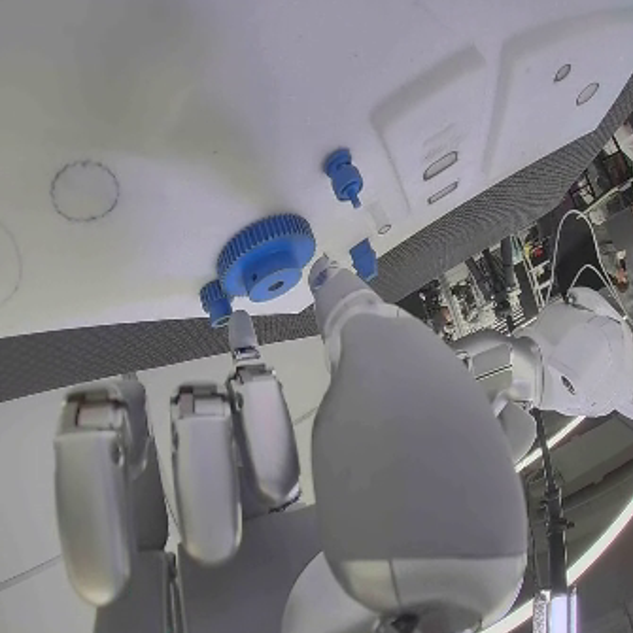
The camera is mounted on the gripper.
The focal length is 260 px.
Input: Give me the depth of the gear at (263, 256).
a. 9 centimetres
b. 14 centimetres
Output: b. 14 centimetres
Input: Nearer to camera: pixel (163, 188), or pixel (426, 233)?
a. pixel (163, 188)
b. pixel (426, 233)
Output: a. pixel (163, 188)
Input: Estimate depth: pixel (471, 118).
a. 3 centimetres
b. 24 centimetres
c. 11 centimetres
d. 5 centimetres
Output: c. 11 centimetres
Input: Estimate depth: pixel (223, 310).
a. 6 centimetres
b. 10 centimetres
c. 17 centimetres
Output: c. 17 centimetres
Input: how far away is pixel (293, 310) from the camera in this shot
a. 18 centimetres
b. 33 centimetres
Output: b. 33 centimetres
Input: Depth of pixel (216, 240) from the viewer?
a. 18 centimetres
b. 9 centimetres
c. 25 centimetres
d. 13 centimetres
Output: d. 13 centimetres
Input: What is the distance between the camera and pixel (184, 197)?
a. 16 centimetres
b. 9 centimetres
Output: b. 9 centimetres
